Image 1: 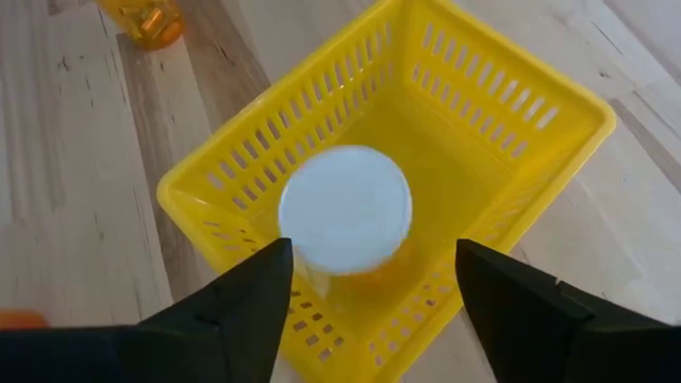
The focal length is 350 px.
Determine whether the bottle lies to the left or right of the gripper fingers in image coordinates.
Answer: Left.
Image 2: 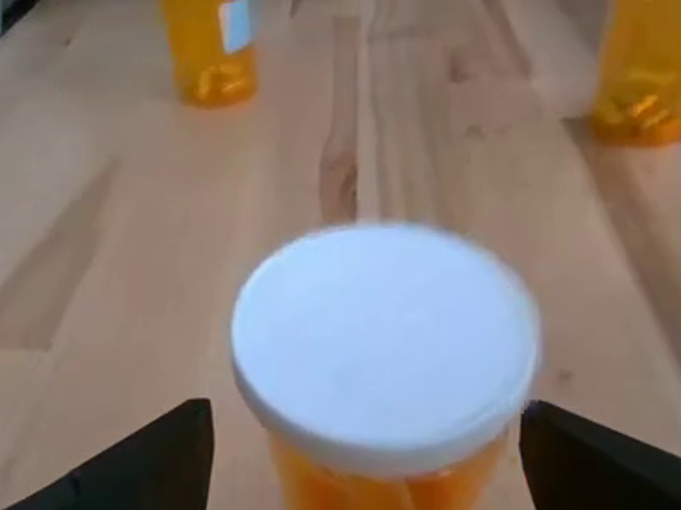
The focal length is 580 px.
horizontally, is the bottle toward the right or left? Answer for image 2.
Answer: Right.
